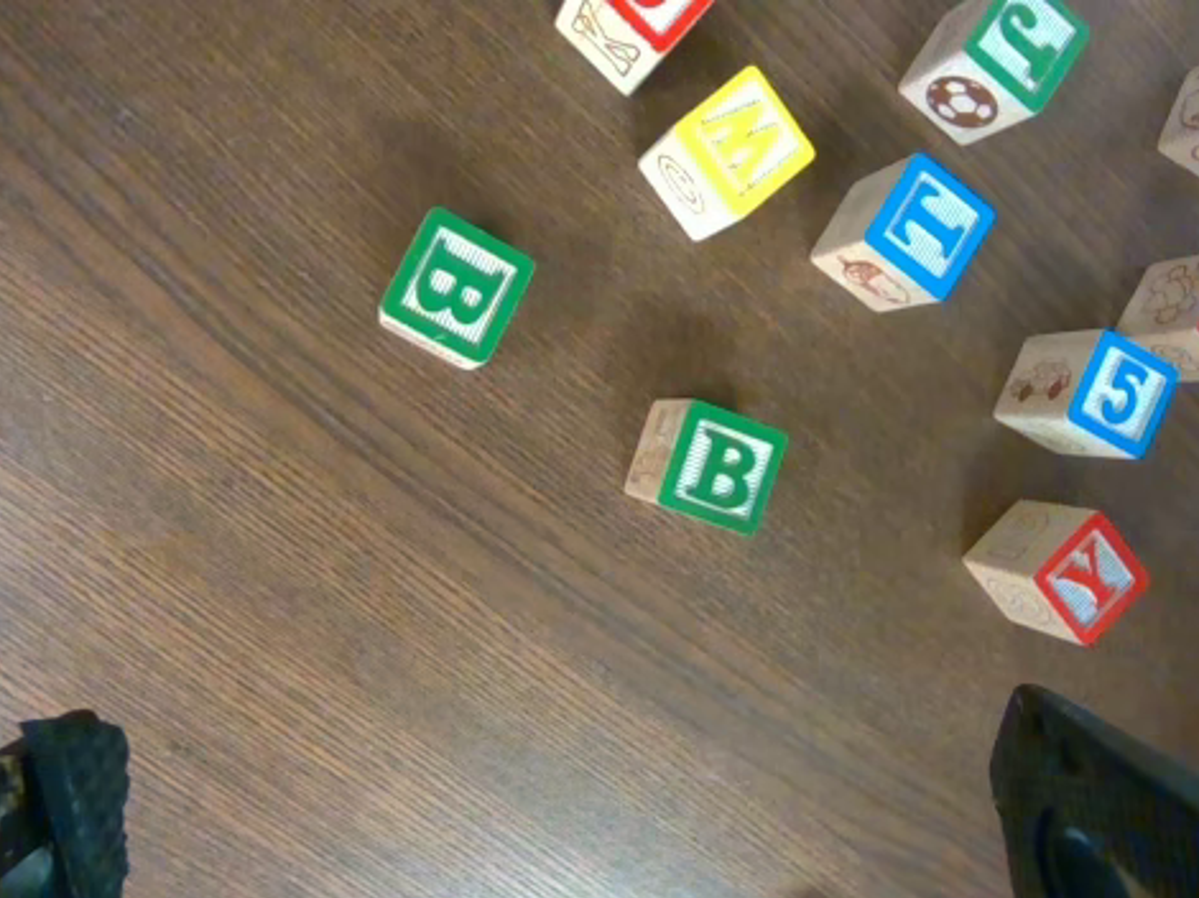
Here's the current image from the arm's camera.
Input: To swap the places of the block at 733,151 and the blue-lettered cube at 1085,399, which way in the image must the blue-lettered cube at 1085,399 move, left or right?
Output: left
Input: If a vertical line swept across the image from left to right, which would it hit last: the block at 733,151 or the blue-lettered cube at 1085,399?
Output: the blue-lettered cube
